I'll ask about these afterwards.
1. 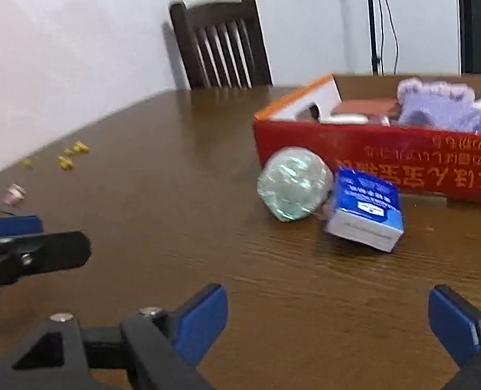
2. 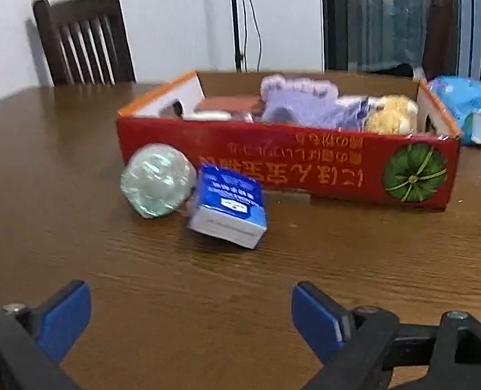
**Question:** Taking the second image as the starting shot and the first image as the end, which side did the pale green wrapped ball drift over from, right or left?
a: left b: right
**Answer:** a: left

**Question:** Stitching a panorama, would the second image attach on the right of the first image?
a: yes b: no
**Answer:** a: yes

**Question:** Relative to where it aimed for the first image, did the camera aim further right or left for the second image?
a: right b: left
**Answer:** a: right

